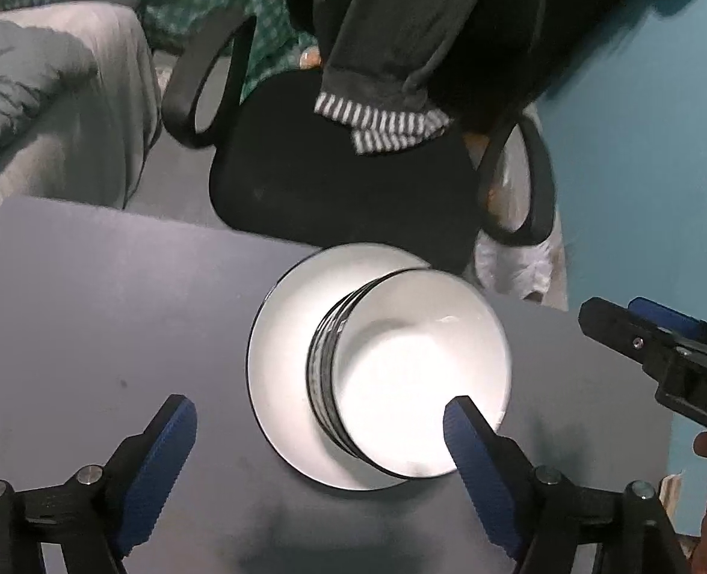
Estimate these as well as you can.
**Question:** Camera distance of pixel column 475, row 73?
**Answer:** Around 58.7 cm

**Question:** Could you work out the distance between pixel column 93, row 57 and pixel column 555, row 465?
**Answer:** Around 102.8 cm

**Question:** Need the farther of pixel column 93, row 57 and pixel column 162, row 398 from the camera.
**Answer:** Pixel column 93, row 57

**Question:** closest to cam between pixel column 297, row 51 and pixel column 555, row 465?
**Answer:** Pixel column 555, row 465

